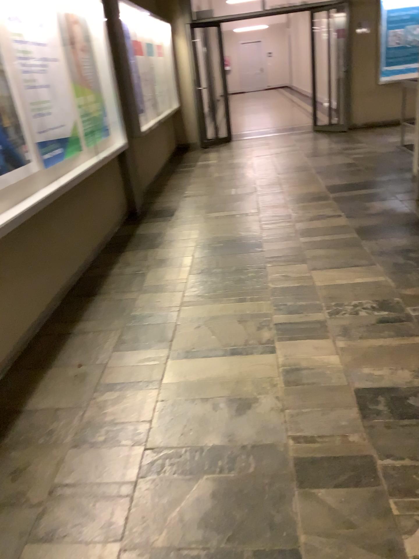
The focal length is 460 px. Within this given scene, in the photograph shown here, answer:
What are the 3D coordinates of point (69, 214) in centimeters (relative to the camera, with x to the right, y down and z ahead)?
(-103, -44, 344)

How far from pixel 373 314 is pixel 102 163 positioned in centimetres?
264

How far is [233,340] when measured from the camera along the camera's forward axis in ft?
8.45

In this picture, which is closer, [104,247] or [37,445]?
[37,445]

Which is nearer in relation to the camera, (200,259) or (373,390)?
(373,390)

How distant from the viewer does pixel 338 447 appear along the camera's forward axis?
1.78m

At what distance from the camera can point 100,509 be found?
5.41 feet

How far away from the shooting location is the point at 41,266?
297 cm

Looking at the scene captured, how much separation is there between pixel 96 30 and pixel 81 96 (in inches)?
37.2

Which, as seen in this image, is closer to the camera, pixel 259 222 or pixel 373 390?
pixel 373 390

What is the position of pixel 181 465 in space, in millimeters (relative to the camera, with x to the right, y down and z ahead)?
(-106, 744, 1794)

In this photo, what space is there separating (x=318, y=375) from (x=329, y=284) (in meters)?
1.00

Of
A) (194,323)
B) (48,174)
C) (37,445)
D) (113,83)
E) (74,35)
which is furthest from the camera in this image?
(113,83)

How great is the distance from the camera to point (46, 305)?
2961 millimetres

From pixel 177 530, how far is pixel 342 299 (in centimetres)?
176

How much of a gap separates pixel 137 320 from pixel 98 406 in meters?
0.80

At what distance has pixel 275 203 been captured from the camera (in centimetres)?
490

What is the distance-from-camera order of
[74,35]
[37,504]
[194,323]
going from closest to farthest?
[37,504] < [194,323] < [74,35]

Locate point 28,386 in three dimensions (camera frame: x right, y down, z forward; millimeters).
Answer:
(-930, 583, 2385)

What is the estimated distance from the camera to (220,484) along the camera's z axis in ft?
5.53

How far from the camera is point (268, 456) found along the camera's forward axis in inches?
70.0

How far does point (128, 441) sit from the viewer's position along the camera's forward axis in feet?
6.37

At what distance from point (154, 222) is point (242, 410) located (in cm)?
305
